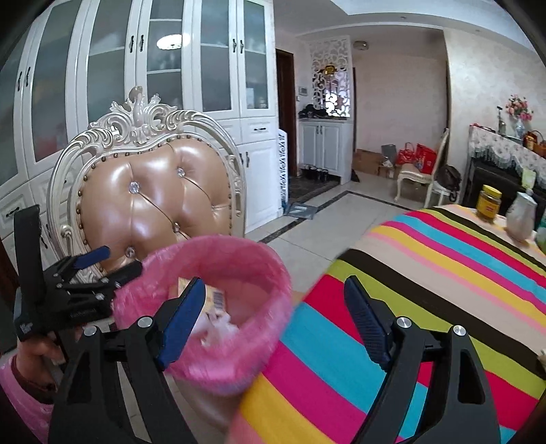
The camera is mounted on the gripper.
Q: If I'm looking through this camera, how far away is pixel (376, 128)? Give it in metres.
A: Pixel (376, 128) sits about 3.343 metres away.
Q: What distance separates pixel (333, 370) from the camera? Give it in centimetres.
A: It's roughly 17.9 centimetres from the lens.
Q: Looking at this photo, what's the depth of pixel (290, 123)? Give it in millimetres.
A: Roughly 3012 millimetres.
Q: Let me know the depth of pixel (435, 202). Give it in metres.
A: 1.957 metres.
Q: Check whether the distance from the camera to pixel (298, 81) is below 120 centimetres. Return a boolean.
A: False
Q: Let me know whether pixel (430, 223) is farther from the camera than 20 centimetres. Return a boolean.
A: True
